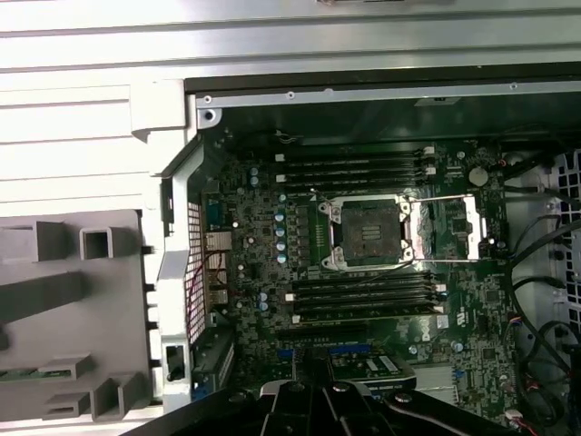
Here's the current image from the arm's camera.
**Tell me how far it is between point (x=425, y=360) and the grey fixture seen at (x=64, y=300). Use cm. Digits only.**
36.0

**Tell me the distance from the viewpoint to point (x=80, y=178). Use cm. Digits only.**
37.9

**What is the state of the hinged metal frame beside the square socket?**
Swung open

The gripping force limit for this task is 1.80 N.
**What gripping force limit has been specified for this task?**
The specified gripping force limit is 1.80 N.

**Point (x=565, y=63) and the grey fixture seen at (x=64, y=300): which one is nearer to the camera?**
point (x=565, y=63)

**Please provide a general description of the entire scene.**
The view looks down into a computer chassis containing a green circuit board with a square socket and rows of long dark slots. Black cables run along the right side, and a grey panel with raised blocks lies to the left. Dark gripper parts are visible at the bottom edge.

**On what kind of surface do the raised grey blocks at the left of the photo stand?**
They stand on a flat grey panel.

